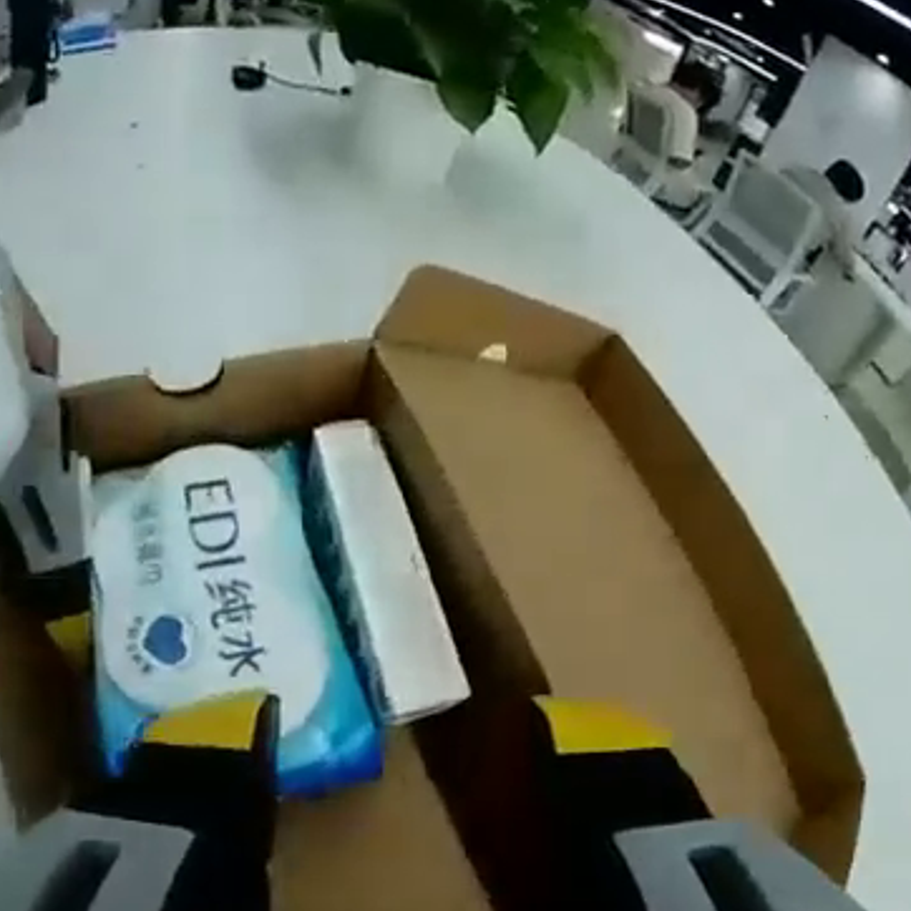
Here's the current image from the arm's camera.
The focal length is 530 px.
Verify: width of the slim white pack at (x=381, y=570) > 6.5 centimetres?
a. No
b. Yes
a.
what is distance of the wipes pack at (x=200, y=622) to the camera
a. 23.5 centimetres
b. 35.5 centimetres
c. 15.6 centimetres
c.
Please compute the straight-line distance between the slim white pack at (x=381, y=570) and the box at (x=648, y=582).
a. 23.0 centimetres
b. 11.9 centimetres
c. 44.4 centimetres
b.
